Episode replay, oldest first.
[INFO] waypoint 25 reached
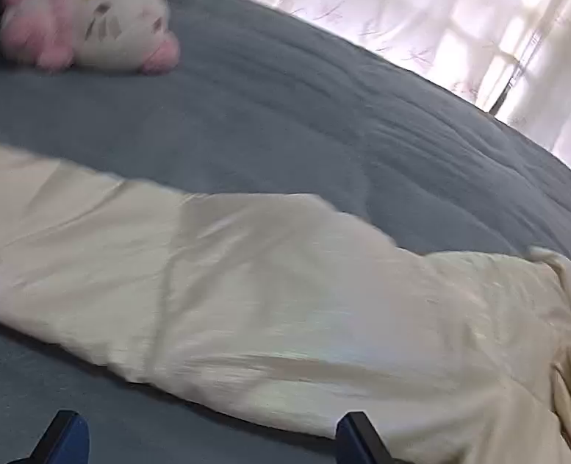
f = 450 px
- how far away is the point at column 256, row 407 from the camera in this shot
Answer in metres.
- About 0.255 m from the camera.
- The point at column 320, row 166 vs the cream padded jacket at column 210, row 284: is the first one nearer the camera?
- No
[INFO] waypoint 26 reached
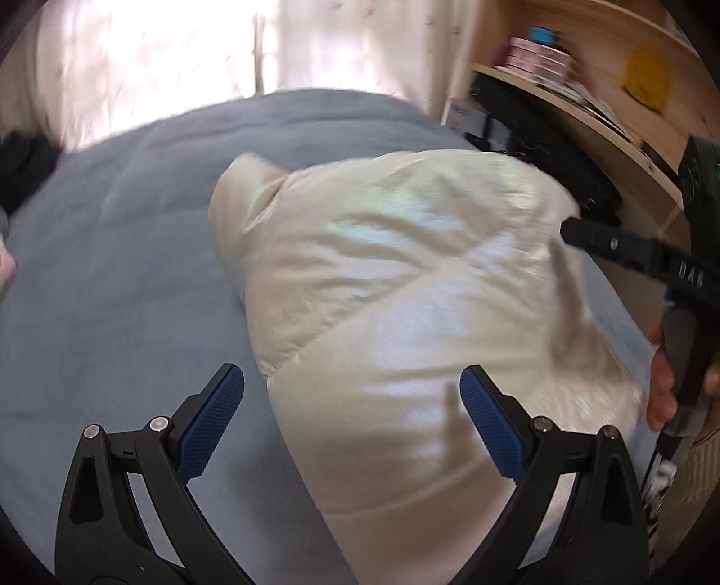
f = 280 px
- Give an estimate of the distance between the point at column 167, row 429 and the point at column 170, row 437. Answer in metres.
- Somewhere around 0.003 m.
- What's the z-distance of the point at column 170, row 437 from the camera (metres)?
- I'd say 0.058 m.
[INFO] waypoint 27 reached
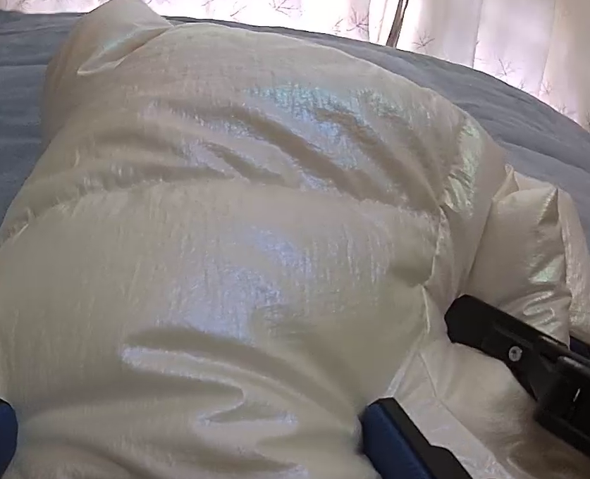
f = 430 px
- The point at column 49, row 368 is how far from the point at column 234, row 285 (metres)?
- Straight line: 0.052 m.
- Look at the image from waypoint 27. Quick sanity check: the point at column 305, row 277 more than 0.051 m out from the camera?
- Yes
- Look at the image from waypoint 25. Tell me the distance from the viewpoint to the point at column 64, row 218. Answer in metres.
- 0.304 m or so.
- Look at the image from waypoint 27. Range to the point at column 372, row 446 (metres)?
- Approximately 0.105 m.
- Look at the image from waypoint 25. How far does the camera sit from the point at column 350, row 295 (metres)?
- Roughly 0.321 m from the viewpoint.
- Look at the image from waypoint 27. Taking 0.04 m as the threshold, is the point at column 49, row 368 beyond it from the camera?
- Yes
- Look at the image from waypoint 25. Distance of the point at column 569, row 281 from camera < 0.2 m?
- No
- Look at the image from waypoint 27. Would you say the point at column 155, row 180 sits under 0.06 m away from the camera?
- No
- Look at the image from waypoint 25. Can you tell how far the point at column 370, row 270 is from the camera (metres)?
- I'd estimate 0.343 m.
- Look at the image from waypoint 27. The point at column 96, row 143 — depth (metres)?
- 0.136 m or so.
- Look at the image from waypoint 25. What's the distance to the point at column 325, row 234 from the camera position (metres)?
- It's about 0.350 m away.
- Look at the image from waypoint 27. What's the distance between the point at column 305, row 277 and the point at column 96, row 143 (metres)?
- About 0.083 m, straight-line.
